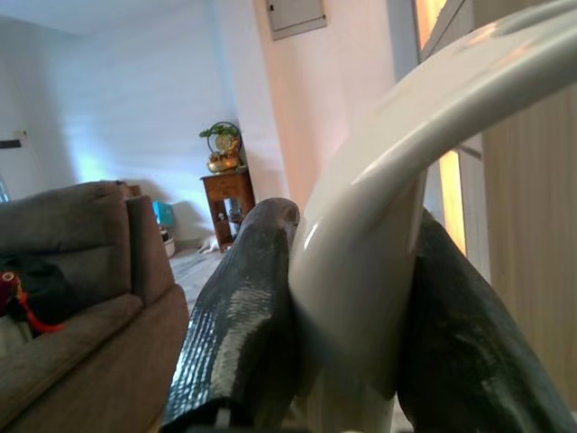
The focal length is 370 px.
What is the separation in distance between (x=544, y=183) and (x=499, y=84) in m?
1.037

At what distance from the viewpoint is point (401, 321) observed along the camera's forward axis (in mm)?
61

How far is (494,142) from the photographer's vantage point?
2.974 ft

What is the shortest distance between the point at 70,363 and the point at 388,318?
3.566 ft

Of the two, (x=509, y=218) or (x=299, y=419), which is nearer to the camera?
(x=299, y=419)

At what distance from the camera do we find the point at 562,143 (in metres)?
0.867

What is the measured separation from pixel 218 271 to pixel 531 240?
1.086m

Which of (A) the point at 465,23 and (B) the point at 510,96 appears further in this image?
(A) the point at 465,23

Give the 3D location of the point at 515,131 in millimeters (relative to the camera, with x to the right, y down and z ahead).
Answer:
(558, -192, 888)

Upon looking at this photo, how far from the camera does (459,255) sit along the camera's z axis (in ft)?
0.214

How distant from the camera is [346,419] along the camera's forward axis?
0.068m

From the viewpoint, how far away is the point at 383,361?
0.063 metres

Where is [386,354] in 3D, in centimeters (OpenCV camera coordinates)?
(1.7, 2.4, 6.2)

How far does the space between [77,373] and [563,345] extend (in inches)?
50.95

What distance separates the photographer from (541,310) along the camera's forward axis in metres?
0.985

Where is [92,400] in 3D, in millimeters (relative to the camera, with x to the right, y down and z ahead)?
(-508, 498, 955)

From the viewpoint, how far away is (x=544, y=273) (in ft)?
3.135

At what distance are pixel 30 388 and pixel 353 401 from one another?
1036 mm

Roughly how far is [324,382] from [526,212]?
105.4cm

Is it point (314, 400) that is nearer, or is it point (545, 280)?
point (314, 400)

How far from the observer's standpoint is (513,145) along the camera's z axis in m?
0.897
